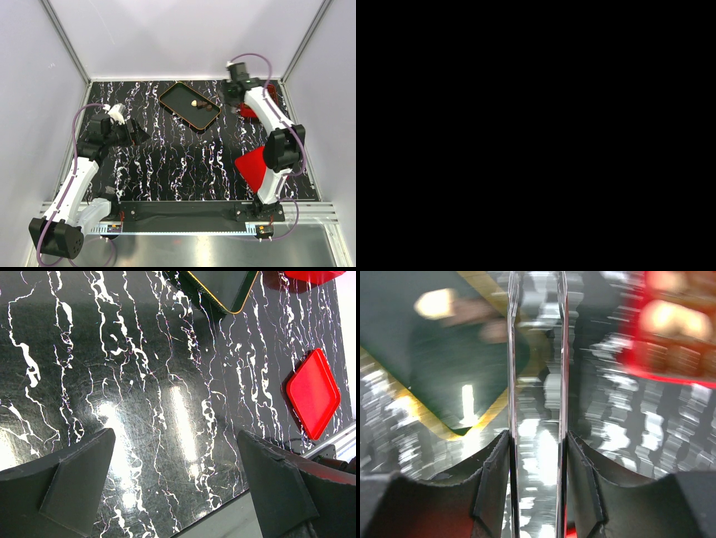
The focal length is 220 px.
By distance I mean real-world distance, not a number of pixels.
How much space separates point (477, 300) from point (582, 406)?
0.198m

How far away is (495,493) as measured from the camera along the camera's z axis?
96mm

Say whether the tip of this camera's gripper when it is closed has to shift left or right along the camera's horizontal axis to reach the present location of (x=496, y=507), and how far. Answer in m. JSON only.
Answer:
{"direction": "left", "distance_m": 0.018}

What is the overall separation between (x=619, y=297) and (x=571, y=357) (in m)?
0.095

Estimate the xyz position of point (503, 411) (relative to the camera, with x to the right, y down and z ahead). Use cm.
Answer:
(-5.2, 0.6, 31.2)

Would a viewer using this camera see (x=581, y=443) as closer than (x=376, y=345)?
Yes

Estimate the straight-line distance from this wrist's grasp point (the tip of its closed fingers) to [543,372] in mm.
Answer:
163

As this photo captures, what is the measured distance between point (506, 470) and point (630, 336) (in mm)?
245

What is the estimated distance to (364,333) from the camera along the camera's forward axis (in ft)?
0.978

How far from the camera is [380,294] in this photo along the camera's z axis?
0.949 feet

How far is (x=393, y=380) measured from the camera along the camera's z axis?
31.2 cm

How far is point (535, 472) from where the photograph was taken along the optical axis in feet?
1.083

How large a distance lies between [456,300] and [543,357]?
136mm

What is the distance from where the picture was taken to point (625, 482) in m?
0.063

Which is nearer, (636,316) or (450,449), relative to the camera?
(636,316)

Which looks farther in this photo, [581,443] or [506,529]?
[506,529]

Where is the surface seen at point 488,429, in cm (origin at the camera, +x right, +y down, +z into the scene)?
(-7.6, 3.3, 32.0)

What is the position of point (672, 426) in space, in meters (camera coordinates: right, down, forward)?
(0.187, 0.028, 0.305)

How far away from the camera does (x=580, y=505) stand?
0.096 metres

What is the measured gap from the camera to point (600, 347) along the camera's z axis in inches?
11.37

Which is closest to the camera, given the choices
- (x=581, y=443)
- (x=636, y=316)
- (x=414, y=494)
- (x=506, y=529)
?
(x=414, y=494)

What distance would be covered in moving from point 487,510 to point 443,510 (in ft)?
0.109

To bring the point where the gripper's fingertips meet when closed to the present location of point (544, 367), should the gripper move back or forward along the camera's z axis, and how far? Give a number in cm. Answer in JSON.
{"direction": "forward", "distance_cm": 14.7}

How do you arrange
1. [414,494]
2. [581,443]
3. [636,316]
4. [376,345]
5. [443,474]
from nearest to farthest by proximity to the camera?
[414,494] → [443,474] → [581,443] → [636,316] → [376,345]

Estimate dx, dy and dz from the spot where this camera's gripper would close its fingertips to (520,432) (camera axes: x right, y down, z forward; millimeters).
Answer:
(-27, 17, 168)

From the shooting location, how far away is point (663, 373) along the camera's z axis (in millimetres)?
285

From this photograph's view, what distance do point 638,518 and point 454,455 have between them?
327 mm
